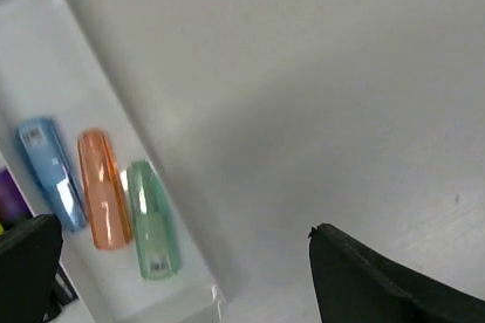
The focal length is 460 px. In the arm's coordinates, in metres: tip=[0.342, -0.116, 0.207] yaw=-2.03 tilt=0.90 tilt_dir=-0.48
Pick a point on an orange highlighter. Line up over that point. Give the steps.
Orange highlighter: pixel (103, 189)
Spot straight below the gripper: (184, 204)
Error right in the image ≈ -0.055 m
Error up in the image ≈ 0.011 m
Image right, in the arm's axes = (cos(yaw), sin(yaw)) = (cos(-2.03), sin(-2.03)) = (-0.443, -0.896)
Image up, in the arm's axes = (-sin(yaw), cos(yaw)) = (0.896, -0.443)
Move = error right * image right + error up * image up = -0.055 * (-0.443, -0.896) + 0.011 * (0.896, -0.443) = (0.034, 0.044) m
New position = tip + move = (0.342, -0.116) + (0.034, 0.044) = (0.376, -0.072) m
Distance to move = sqrt(0.034^2 + 0.044^2) = 0.056 m
Already lined up (within 0.02 m)? 0.056 >= 0.02, so no
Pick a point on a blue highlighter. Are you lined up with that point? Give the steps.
Blue highlighter: pixel (55, 172)
Spot straight below the gripper: (184, 204)
Error right in the image ≈ -0.089 m
Error up in the image ≈ 0.022 m
Image right, in the arm's axes = (cos(yaw), sin(yaw)) = (cos(-2.03), sin(-2.03)) = (-0.443, -0.896)
Image up, in the arm's axes = (-sin(yaw), cos(yaw)) = (0.896, -0.443)
Move = error right * image right + error up * image up = -0.089 * (-0.443, -0.896) + 0.022 * (0.896, -0.443) = (0.059, 0.070) m
New position = tip + move = (0.342, -0.116) + (0.059, 0.070) = (0.401, -0.046) m
Distance to move = sqrt(0.059^2 + 0.070^2) = 0.092 m
Lined up (within 0.02 m)? 0.092 >= 0.02, so no
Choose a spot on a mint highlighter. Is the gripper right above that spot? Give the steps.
Mint highlighter: pixel (152, 233)
Spot straight below the gripper: (184, 204)
Error right in the image ≈ -0.022 m
Error up in the image ≈ -0.021 m
Image right, in the arm's axes = (cos(yaw), sin(yaw)) = (cos(-2.03), sin(-2.03)) = (-0.443, -0.896)
Image up, in the arm's axes = (-sin(yaw), cos(yaw)) = (0.896, -0.443)
Move = error right * image right + error up * image up = -0.022 * (-0.443, -0.896) + (-0.021) * (0.896, -0.443) = (-0.009, 0.029) m
New position = tip + move = (0.342, -0.116) + (-0.009, 0.029) = (0.333, -0.087) m
Distance to move = sqrt((-0.009)^2 + 0.029^2) = 0.030 m
Lined up (within 0.02 m)? 0.030 >= 0.02, so no
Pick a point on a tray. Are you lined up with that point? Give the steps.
Tray: pixel (2, 46)
Spot straight below the gripper: (184, 204)
Error right in the image ≈ -0.131 m
Error up in the image ≈ 0.111 m
Image right, in the arm's axes = (cos(yaw), sin(yaw)) = (cos(-2.03), sin(-2.03)) = (-0.443, -0.896)
Image up, in the arm's axes = (-sin(yaw), cos(yaw)) = (0.896, -0.443)
Move = error right * image right + error up * image up = -0.131 * (-0.443, -0.896) + 0.111 * (0.896, -0.443) = (0.157, 0.068) m
New position = tip + move = (0.342, -0.116) + (0.157, 0.068) = (0.499, -0.048) m
Distance to move = sqrt(0.157^2 + 0.068^2) = 0.171 m
Lined up (within 0.02 m)? 0.171 >= 0.02, so no
